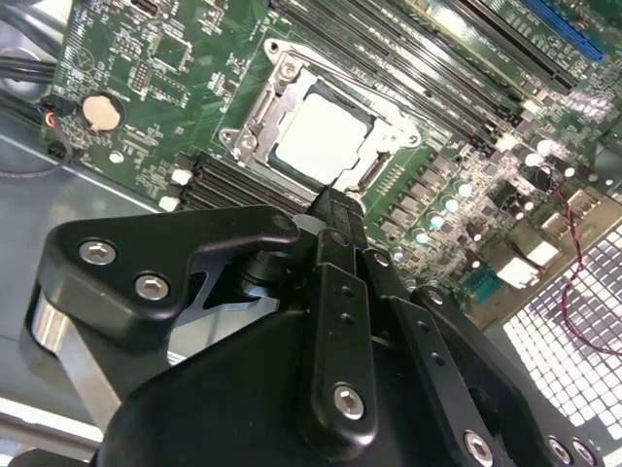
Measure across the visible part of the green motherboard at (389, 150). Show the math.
True span ≈ 31.8 cm
Edge pixels: (80, 150), (599, 150)
Apparent span = 599 - 80 = 519 px
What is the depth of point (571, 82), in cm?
20.3
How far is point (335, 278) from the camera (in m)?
0.098
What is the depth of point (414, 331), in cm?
9.2
